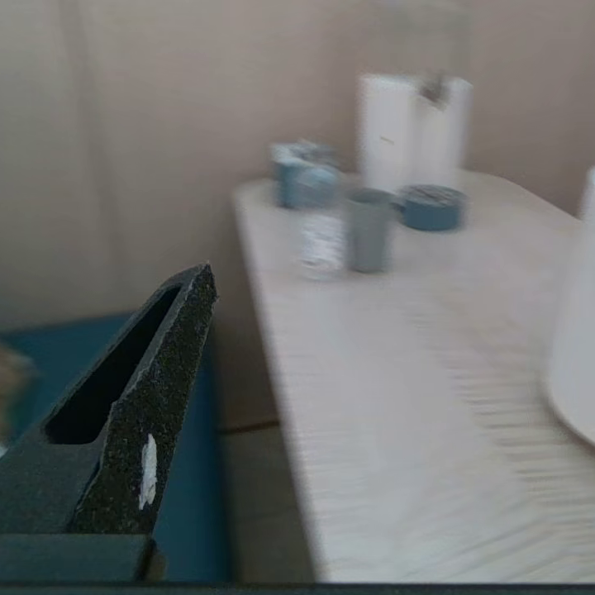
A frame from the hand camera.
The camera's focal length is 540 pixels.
The cup at (369, 211) is approximately 6.1 centimetres in width.
The estimate for the length of the cup at (369, 211) is 12.6 centimetres.
From the viewpoint of this photo, the cup at (369, 211) is 78.0 centimetres away.
